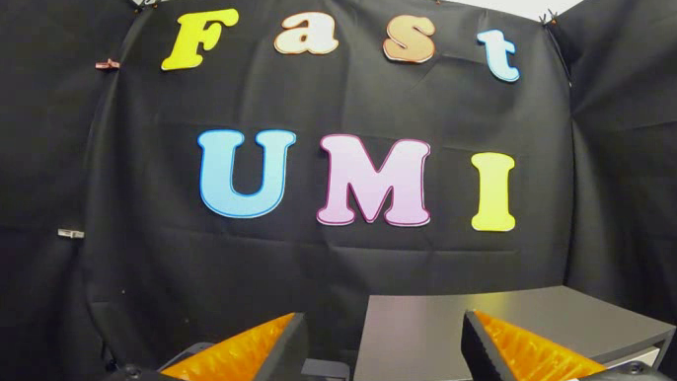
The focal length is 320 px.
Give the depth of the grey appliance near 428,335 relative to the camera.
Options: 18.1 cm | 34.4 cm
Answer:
34.4 cm
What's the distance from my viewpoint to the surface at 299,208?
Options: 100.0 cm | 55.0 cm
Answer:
100.0 cm
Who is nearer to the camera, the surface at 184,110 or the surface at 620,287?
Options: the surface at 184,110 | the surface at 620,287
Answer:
the surface at 620,287
